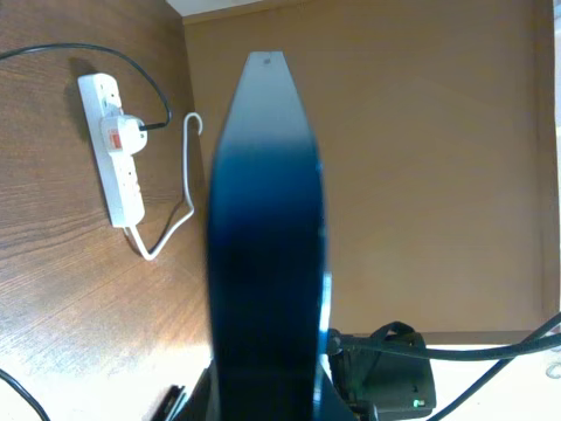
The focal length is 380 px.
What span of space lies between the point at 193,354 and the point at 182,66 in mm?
639

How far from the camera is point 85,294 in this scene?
451mm

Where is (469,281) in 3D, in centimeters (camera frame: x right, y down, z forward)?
(45.1, 16.9, 91.6)

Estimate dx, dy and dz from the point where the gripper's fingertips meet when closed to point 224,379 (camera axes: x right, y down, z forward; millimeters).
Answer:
(-4, -9, -40)

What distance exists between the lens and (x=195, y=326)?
79.7 centimetres

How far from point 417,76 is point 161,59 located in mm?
561

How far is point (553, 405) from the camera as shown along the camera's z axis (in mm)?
2209

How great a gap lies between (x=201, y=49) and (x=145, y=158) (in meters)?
0.412

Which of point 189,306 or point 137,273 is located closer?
point 137,273

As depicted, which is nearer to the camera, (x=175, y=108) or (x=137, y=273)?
(x=137, y=273)

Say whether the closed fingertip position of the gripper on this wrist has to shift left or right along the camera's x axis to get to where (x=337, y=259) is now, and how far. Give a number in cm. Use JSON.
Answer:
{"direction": "right", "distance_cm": 14.4}

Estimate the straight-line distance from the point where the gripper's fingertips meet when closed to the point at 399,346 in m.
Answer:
0.236

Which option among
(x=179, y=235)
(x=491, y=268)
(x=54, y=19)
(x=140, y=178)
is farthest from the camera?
(x=491, y=268)

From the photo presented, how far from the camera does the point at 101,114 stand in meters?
0.482

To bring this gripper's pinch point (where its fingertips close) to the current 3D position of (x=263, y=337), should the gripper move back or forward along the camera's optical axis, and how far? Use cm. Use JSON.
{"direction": "back", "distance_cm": 4.1}

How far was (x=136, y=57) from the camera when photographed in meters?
0.639

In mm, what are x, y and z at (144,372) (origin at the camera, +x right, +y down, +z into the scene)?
(-208, 248, 571)

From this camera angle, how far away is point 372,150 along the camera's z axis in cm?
89.8

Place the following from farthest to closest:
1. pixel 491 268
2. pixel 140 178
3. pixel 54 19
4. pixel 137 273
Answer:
pixel 491 268
pixel 140 178
pixel 137 273
pixel 54 19

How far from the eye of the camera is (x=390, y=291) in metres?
0.944

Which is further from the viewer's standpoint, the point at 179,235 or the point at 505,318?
the point at 505,318

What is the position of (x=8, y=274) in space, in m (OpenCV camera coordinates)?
(-0.254, 0.060, 0.344)

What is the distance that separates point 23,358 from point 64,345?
0.057 metres

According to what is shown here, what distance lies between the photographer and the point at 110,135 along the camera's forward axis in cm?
47.5

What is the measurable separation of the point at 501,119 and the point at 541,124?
0.275 ft

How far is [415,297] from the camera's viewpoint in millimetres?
939

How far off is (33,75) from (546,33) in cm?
97.0
